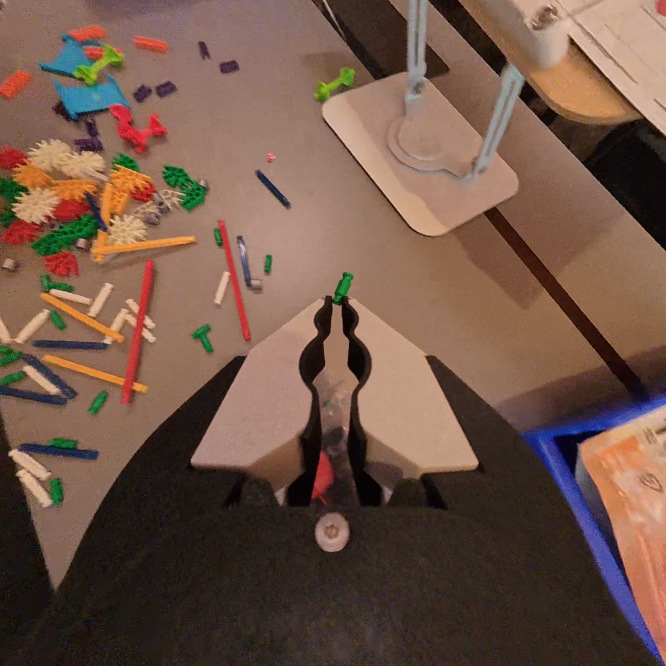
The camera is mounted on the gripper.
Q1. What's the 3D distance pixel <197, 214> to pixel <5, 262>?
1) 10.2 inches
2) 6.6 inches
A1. 2

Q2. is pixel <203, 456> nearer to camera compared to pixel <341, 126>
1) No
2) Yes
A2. 2

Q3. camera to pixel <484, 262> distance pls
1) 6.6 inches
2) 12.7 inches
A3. 2

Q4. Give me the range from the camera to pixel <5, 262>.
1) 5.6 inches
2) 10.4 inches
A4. 2

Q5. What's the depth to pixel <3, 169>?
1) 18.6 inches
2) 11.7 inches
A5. 2

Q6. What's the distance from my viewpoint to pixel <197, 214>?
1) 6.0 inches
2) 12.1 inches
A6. 2

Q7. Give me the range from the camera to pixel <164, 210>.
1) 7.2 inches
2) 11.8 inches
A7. 2

